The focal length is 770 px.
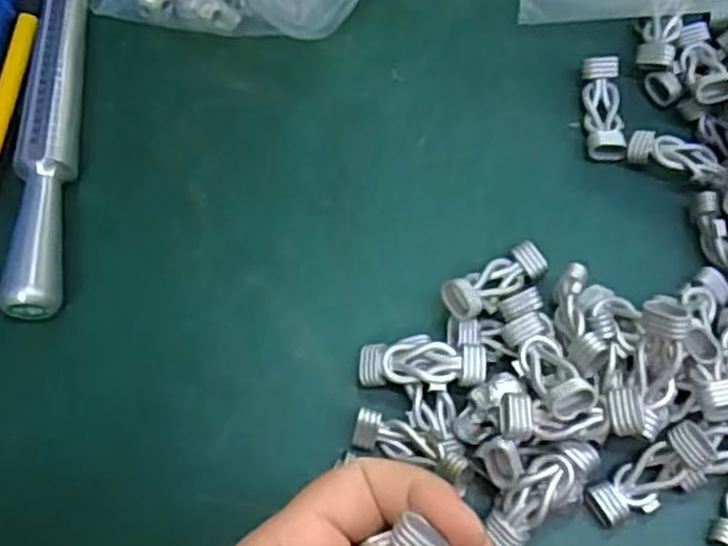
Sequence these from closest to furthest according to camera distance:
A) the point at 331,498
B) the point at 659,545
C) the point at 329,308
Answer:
the point at 331,498
the point at 659,545
the point at 329,308

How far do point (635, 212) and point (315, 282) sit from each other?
0.130 metres

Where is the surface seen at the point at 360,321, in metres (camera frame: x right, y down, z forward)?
(-0.001, 0.019, 0.297)

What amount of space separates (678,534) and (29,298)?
0.813 ft

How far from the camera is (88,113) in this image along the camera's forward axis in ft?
1.089

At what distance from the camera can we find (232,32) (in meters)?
0.348

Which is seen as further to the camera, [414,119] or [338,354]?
[414,119]

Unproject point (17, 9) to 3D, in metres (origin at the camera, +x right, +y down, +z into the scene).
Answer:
(-0.155, -0.118, 0.345)

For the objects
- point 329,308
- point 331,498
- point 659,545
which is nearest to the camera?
point 331,498

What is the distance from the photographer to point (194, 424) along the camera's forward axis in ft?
0.939

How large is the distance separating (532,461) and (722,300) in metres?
0.095

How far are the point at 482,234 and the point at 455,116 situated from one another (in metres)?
0.056

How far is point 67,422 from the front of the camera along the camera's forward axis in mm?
288

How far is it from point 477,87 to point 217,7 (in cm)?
12.0

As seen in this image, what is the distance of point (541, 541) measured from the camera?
0.268 metres

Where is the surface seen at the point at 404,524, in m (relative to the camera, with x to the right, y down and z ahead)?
(0.011, 0.067, 0.207)

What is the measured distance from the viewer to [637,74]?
327 millimetres

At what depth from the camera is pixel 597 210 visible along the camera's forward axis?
0.310 metres

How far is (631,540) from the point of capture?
10.50 inches

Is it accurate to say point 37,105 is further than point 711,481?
Yes

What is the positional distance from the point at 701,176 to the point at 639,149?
26mm

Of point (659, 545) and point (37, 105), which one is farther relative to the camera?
point (37, 105)

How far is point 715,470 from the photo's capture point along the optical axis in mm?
266
